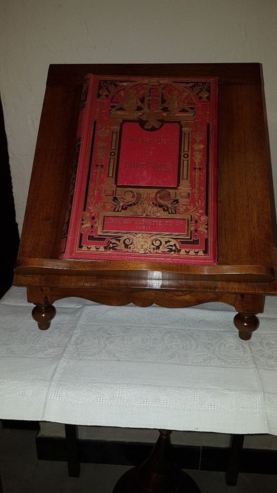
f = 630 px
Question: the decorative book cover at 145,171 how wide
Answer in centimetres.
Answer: Maybe 19.8 cm.

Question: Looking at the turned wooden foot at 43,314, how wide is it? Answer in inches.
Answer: I'd estimate 1.2 in.

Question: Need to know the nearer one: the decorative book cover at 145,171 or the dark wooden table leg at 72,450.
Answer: That's the decorative book cover.

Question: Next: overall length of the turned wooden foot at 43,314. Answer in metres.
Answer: It comes to about 0.046 m.

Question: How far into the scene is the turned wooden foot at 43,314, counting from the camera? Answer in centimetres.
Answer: About 88.4 cm from the camera.

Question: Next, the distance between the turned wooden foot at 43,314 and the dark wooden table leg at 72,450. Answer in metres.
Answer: 0.389 m

